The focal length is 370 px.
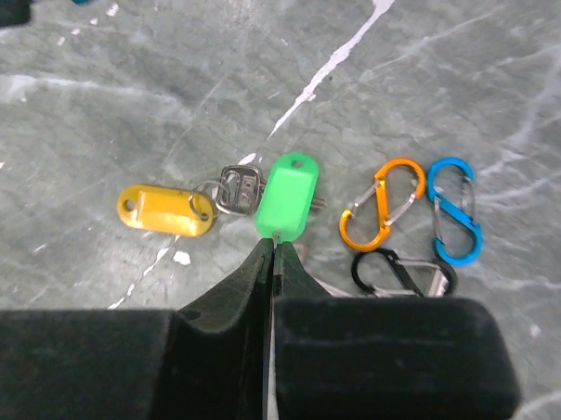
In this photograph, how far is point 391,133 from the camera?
0.18 meters

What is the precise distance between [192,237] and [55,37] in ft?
0.41

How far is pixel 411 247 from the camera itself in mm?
178

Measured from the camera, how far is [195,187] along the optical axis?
183mm

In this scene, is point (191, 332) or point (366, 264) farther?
point (366, 264)

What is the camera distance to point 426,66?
0.17 m

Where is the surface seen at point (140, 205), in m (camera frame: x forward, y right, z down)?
(0.182, -0.069, -0.002)

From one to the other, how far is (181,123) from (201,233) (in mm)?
55

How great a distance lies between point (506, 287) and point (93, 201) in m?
0.21

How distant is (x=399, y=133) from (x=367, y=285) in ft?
0.25

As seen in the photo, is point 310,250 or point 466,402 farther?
point 310,250

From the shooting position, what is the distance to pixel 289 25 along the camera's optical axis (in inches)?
6.95

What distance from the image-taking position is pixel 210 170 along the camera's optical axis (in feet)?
0.60

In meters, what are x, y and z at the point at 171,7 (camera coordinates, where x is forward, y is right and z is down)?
(0.180, -0.054, -0.101)

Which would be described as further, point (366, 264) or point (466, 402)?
point (366, 264)

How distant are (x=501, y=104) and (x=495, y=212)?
0.173ft

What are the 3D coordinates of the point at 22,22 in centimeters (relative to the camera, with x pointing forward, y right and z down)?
(11.7, -8.3, -6.0)

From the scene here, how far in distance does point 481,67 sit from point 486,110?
21 millimetres

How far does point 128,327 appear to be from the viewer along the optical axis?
3.3 cm

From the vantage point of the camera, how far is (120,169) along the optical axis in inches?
7.30

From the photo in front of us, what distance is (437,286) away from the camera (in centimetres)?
16.9
